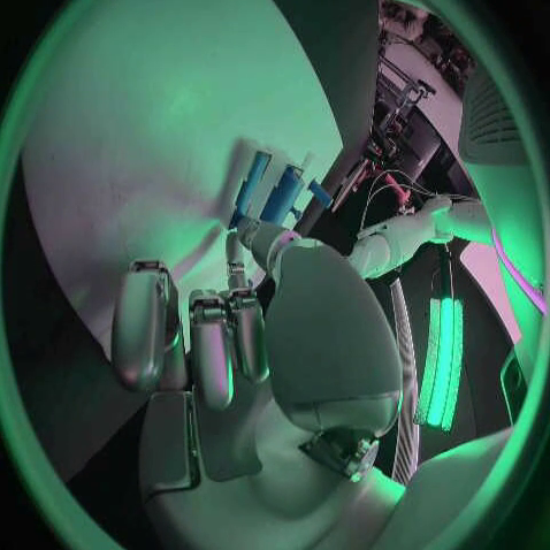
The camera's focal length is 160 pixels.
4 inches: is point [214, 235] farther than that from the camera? Yes.
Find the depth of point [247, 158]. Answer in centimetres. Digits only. 9.3
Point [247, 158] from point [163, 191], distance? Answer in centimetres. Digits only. 5.7
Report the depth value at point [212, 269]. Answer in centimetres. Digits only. 16.5
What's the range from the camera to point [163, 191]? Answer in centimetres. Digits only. 6.6
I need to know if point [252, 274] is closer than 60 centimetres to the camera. Yes.
